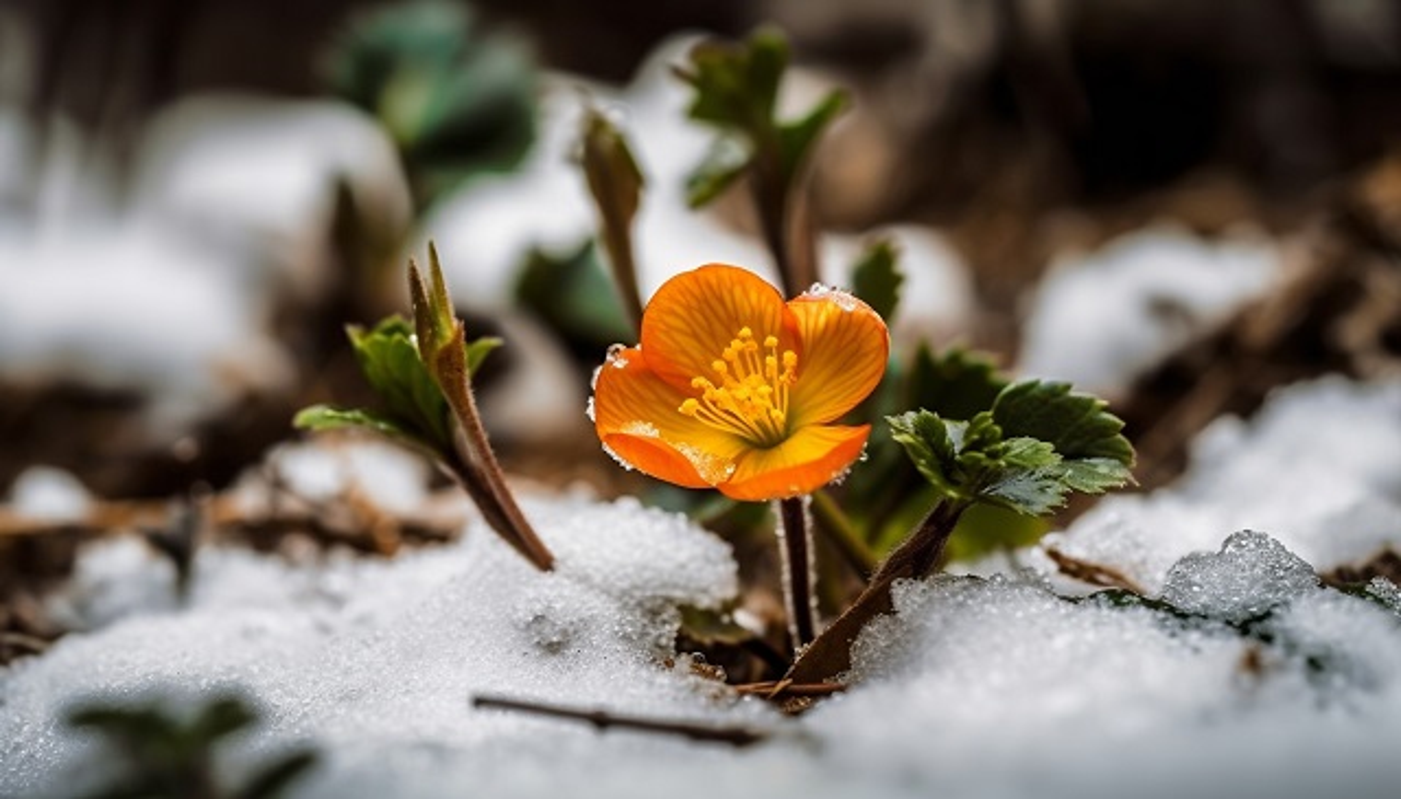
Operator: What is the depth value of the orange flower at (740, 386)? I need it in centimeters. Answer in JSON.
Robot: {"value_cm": 26.9}
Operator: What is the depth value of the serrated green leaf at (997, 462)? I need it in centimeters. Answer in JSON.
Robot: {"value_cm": 25.2}
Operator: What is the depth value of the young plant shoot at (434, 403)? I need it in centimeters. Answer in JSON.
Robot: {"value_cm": 28.4}
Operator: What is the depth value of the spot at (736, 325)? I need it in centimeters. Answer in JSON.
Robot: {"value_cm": 27.2}
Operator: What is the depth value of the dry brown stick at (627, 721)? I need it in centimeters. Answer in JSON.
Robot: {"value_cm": 23.3}
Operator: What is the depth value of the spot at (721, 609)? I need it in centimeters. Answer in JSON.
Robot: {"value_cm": 29.3}
